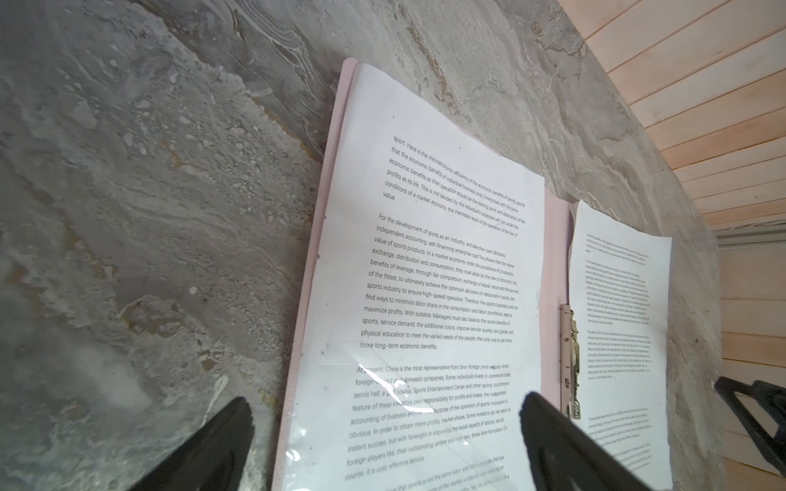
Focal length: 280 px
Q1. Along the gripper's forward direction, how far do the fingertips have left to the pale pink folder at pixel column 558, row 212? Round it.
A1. 21cm

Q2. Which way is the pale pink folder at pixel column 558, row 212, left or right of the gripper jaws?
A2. right

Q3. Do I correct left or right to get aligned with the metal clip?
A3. right

